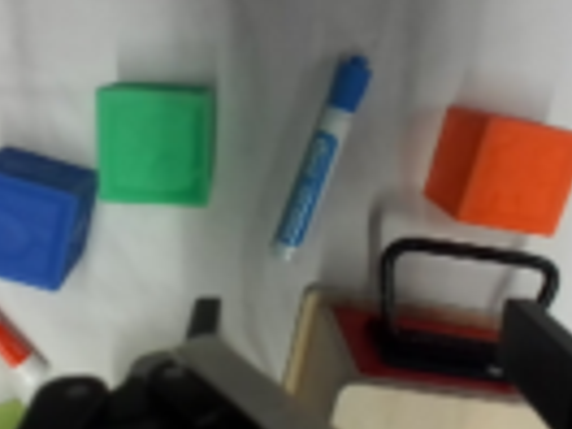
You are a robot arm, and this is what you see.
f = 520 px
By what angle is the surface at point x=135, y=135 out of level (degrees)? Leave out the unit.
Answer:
3
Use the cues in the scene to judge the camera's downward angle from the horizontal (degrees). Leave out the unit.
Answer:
74
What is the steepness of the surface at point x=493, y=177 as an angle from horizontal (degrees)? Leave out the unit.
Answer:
1
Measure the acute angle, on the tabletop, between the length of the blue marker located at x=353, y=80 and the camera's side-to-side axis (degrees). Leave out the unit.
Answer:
69
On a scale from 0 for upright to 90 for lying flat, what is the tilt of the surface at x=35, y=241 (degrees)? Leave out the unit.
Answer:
88
